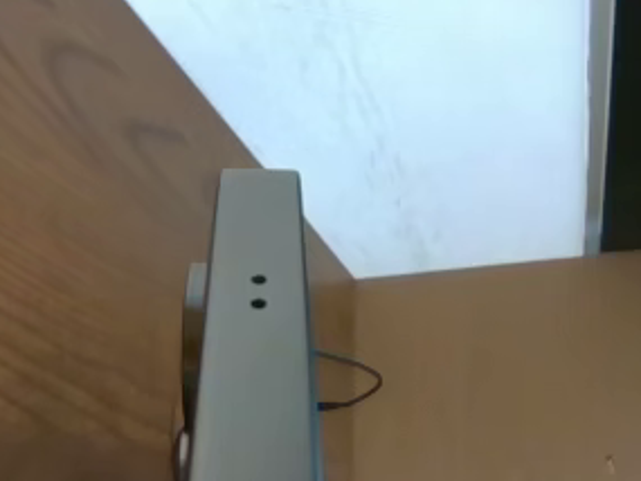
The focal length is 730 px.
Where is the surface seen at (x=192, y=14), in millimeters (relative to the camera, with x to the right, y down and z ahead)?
(-111, -194, 628)

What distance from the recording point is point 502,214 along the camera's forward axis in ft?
3.334

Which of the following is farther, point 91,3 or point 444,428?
point 444,428

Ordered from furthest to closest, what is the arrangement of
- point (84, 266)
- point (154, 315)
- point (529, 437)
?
point (529, 437) > point (154, 315) > point (84, 266)

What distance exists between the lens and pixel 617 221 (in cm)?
111.0

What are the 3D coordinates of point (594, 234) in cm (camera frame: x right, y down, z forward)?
(40.0, -0.7, 110.8)

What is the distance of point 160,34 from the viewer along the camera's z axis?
65.3 cm

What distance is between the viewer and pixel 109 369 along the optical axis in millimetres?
528

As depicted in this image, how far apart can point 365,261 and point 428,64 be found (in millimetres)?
531

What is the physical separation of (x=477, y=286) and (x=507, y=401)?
187mm

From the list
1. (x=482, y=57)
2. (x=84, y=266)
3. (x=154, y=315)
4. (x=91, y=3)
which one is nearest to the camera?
(x=84, y=266)

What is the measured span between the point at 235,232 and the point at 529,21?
1.943 feet

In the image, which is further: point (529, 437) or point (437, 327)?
point (437, 327)

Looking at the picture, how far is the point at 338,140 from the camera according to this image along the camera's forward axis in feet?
2.713

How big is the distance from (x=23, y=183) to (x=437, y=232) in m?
0.715

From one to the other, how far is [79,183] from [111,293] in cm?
8.6

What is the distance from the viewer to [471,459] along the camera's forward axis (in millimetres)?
1067

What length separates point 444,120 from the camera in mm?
787

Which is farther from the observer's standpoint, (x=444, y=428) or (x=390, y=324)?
(x=390, y=324)

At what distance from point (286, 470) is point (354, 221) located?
3.157ft

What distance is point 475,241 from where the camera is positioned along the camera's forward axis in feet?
3.611

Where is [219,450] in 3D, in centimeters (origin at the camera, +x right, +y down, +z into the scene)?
(-1.1, 2.3, 7.9)

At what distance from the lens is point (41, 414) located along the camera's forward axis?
44.9 centimetres
